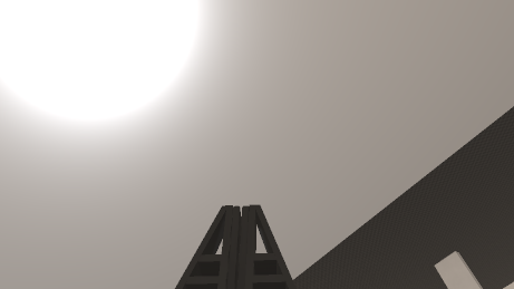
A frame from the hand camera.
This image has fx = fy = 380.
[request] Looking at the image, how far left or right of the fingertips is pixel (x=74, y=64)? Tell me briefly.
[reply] Roughly 0.147 meters left.
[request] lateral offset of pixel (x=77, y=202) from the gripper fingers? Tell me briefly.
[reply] I'd say 0.193 meters left.
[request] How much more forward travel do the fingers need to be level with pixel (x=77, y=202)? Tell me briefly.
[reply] 0.177 meters or so.
